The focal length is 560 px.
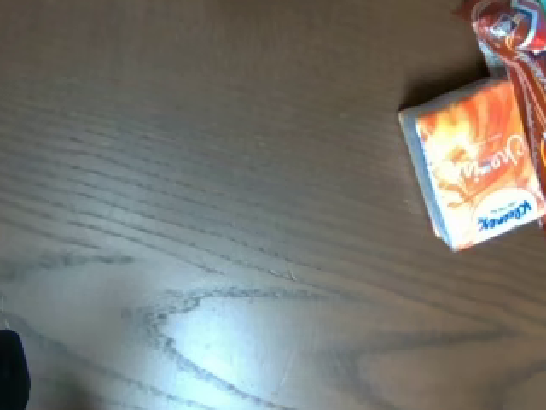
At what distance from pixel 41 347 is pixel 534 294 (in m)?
0.274

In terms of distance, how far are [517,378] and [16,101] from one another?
1.036 feet

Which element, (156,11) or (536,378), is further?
(536,378)

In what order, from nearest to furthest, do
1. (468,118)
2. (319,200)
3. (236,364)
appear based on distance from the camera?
(468,118), (319,200), (236,364)

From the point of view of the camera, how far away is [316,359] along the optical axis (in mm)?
317

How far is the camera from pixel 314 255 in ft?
0.980

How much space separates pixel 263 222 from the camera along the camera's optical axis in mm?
292

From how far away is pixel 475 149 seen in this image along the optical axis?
0.257 m

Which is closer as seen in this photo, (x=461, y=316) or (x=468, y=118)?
(x=468, y=118)

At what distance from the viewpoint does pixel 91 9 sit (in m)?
0.255

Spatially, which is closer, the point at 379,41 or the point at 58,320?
the point at 379,41

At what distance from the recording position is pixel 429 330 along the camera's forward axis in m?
0.317

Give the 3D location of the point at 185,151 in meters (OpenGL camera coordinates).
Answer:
(-0.044, 0.027, -0.277)

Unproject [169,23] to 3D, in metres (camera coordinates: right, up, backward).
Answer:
(-0.049, 0.086, -0.259)

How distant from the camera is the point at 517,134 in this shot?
0.256 meters

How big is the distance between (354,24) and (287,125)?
0.195ft

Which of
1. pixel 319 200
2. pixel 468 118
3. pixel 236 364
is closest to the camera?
pixel 468 118

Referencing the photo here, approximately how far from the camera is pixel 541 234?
1.006 ft

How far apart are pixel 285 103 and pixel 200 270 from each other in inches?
3.87

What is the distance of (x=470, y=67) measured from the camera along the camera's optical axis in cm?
27.6

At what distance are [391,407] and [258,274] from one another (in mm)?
116

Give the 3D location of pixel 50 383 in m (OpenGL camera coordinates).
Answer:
(-0.119, -0.095, -0.307)

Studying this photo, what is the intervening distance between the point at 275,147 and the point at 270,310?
0.089 meters
